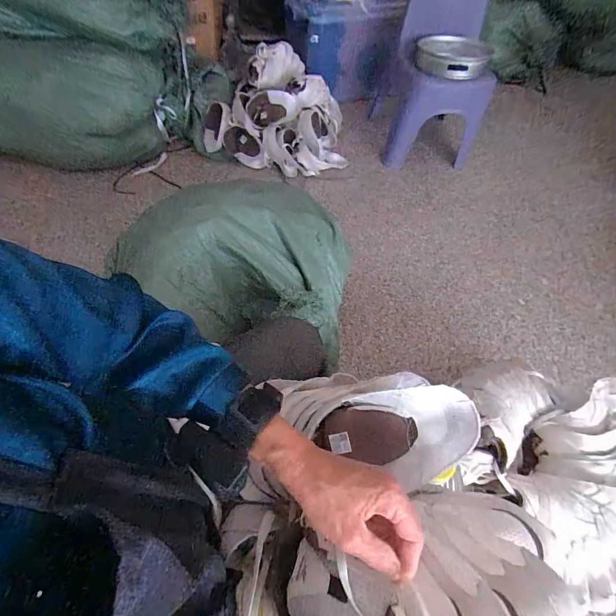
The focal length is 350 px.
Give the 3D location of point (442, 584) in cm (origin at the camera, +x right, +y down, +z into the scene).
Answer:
(11.0, 22.9, 30.0)

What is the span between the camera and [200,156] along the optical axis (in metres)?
1.420

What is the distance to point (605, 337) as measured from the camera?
43.52 inches

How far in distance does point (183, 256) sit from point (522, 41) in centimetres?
205.2

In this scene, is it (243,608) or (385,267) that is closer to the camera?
(243,608)

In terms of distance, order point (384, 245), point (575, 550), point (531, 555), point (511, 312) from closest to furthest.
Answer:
point (531, 555)
point (575, 550)
point (511, 312)
point (384, 245)

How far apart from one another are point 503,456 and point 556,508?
11.5cm

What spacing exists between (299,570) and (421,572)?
0.114m

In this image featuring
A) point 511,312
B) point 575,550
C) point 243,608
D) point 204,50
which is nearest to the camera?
point 243,608

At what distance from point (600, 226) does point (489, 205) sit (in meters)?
0.378

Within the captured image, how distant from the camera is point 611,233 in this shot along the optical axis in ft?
4.298

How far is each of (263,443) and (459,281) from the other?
1.042 metres

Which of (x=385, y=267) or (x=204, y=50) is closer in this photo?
(x=385, y=267)

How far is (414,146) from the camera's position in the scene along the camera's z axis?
5.033 ft

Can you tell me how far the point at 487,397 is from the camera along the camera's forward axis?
0.715 m

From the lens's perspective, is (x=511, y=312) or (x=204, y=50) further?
(x=204, y=50)

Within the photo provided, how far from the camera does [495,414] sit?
2.177 ft

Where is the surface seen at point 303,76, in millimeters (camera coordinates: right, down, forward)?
(-24, -906, 1368)

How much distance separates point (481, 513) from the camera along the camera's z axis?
1.291ft

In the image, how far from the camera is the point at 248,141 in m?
1.379

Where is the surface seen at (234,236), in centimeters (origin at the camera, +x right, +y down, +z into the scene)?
(-14.1, -13.6, 65.5)

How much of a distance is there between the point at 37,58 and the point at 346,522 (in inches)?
69.31

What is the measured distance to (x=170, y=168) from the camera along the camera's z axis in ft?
4.493
